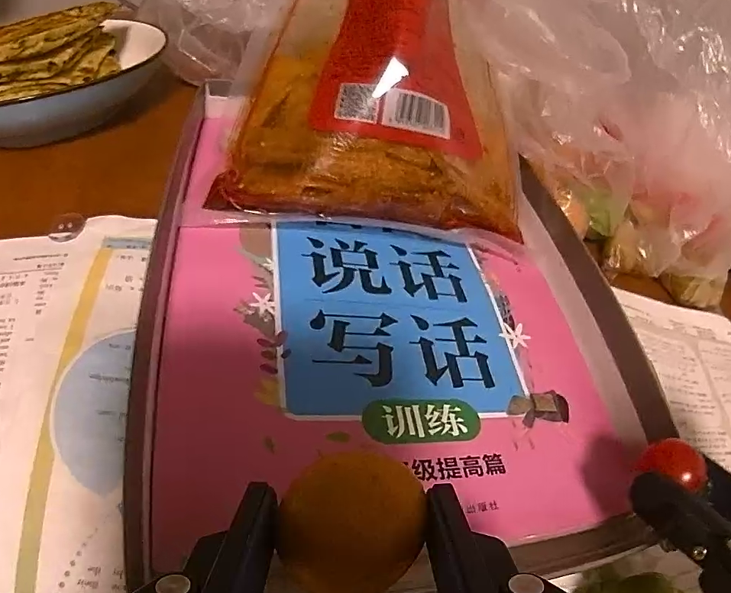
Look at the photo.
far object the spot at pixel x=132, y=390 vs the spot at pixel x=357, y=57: spot at pixel x=357, y=57
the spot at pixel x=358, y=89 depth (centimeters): 22.5
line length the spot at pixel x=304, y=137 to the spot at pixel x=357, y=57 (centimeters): 5.4
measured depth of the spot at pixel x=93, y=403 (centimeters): 15.8
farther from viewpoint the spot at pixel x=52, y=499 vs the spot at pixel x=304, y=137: spot at pixel x=304, y=137
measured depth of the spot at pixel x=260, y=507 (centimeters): 9.2
